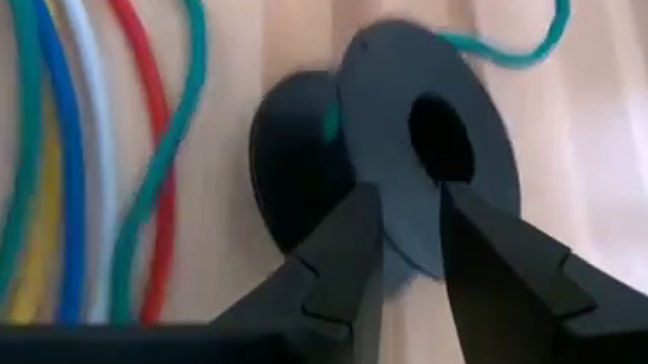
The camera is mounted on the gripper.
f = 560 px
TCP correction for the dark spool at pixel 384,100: Left by 4 mm and up by 15 mm
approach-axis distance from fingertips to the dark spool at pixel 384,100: 22 mm
